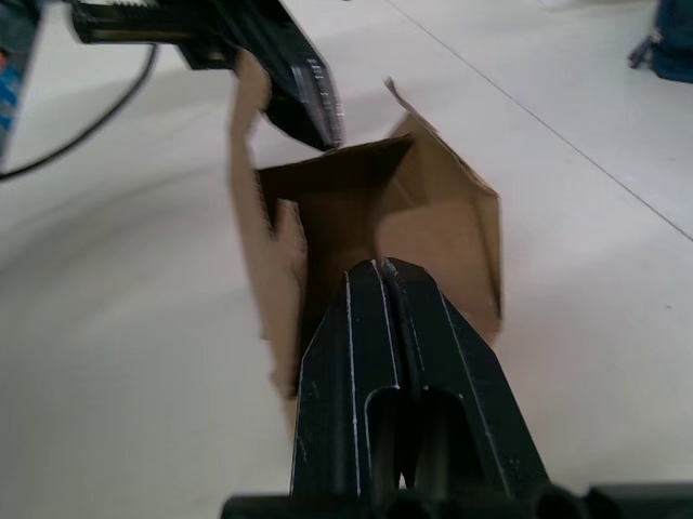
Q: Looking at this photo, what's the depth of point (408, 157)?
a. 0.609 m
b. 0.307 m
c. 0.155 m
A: c. 0.155 m
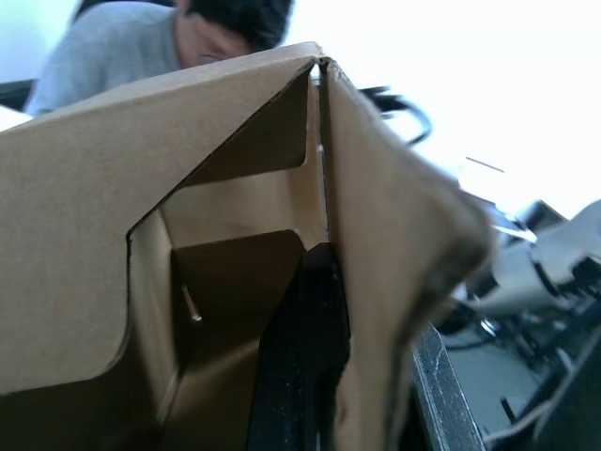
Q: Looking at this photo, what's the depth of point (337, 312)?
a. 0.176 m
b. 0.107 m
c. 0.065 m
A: c. 0.065 m
